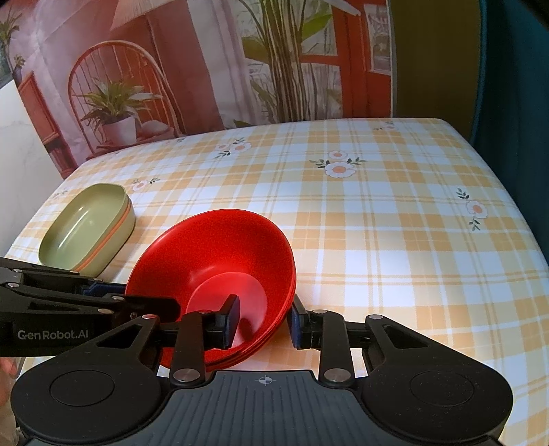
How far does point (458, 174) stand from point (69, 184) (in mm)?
815

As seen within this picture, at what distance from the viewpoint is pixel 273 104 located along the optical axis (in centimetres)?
51.4

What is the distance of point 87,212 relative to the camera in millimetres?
341

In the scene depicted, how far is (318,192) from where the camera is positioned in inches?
11.18

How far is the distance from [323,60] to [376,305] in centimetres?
46.4

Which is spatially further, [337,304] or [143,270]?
[337,304]

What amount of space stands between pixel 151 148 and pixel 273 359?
1.718 ft

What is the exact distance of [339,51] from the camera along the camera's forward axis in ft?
1.255

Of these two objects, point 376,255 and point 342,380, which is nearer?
point 342,380

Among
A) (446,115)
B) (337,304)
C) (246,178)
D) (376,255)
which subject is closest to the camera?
(337,304)

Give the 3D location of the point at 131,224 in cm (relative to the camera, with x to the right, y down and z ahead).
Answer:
(-16.6, -2.0, 29.4)

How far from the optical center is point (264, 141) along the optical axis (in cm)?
40.7

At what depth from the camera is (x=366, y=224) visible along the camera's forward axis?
9.28 inches

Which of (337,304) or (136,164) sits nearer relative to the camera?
(337,304)

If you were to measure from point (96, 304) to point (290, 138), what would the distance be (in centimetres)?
37.7

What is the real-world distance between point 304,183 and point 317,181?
16 millimetres

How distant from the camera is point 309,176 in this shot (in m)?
0.310

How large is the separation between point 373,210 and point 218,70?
0.465m

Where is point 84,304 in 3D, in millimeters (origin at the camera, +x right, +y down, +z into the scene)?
(-84, 30, 97)

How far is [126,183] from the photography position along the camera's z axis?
0.417 m

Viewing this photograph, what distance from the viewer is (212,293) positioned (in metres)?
0.179

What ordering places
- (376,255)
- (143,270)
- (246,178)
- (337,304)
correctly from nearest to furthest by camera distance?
(143,270), (337,304), (376,255), (246,178)

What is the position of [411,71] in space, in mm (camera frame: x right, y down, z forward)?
(305, -344, 374)
